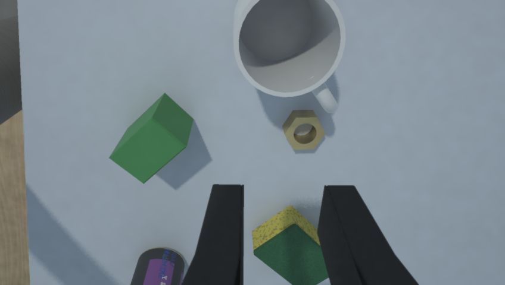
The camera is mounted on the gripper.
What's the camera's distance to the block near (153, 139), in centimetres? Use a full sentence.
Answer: Seen from the camera, the block near (153, 139) lies at a depth of 25.0cm.
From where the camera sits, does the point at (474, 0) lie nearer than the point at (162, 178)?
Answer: Yes
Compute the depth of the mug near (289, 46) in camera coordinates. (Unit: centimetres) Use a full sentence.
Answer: By my estimate, the mug near (289, 46) is 27.2cm from the camera.
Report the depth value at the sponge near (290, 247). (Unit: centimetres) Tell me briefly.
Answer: The depth of the sponge near (290, 247) is 33.9cm.
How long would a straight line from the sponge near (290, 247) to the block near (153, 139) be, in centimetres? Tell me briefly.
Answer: The sponge near (290, 247) and the block near (153, 139) are 18.1cm apart.
